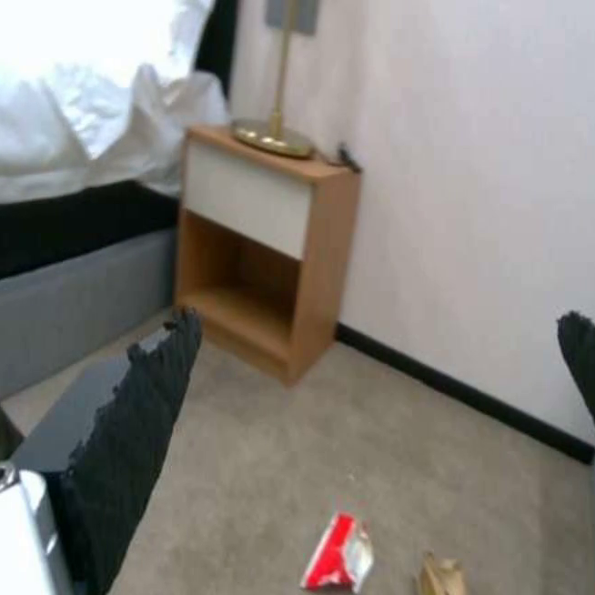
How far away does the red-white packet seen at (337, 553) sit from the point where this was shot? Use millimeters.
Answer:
Looks like 811 mm.
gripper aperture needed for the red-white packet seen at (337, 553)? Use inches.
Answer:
About 4.1 in across.
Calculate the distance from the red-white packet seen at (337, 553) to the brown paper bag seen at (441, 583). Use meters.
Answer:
About 0.190 m, straight-line.
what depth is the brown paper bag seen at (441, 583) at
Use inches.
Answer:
Approximately 30.5 in.
